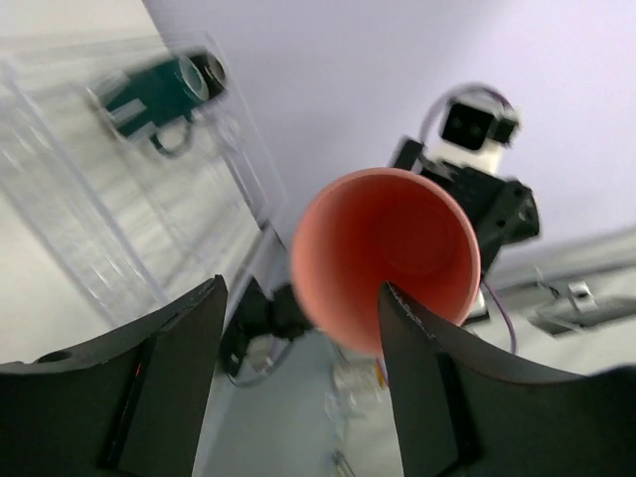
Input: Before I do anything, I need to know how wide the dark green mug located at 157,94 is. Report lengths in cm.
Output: Maybe 16.3 centimeters.
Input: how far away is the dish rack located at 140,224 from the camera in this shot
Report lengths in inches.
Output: Depth: 20.6 inches.
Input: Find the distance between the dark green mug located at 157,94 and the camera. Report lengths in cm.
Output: I'd say 46.6 centimeters.
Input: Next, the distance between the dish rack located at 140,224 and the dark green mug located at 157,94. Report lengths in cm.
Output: Somewhere around 17.0 centimeters.
